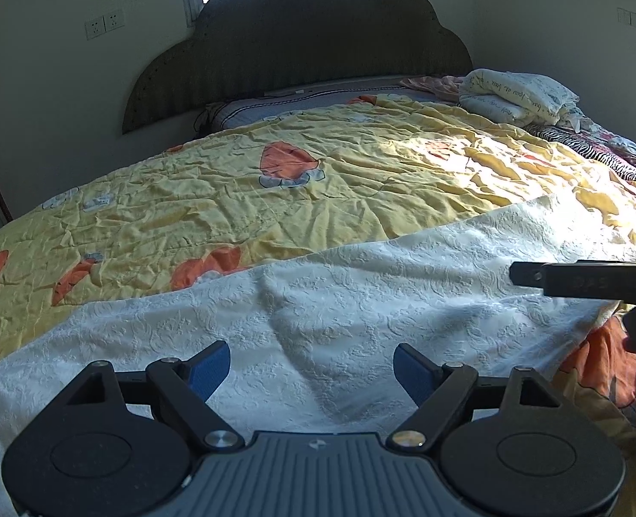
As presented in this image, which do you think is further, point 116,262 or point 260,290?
point 116,262

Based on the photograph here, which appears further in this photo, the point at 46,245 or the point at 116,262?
the point at 46,245

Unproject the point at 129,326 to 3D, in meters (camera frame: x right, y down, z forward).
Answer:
(-0.154, 0.054, 0.224)

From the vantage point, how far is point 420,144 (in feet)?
1.746

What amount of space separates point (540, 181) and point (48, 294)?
70.1 cm

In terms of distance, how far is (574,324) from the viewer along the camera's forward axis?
0.188 meters

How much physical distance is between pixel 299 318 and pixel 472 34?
93.69 inches

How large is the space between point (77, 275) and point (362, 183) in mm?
391

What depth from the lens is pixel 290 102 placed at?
1084 mm

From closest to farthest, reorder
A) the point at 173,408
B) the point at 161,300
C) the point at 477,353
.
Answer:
the point at 173,408
the point at 477,353
the point at 161,300

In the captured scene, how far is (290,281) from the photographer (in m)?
0.261

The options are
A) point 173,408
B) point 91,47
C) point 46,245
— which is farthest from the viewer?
point 91,47

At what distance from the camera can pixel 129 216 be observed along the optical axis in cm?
41.5

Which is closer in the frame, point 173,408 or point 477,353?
point 173,408

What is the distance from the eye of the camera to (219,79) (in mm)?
1209

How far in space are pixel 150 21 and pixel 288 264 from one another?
1.400m

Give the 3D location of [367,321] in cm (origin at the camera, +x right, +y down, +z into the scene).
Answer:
(3.6, 4.4, 22.4)

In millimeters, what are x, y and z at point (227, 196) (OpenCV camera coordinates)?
(-123, -85, 420)

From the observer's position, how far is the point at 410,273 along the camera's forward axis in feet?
0.857

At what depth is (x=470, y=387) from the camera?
7.9 centimetres

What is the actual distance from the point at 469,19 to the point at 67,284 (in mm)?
2470

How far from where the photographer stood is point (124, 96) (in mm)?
1063

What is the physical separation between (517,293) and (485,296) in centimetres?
3.2
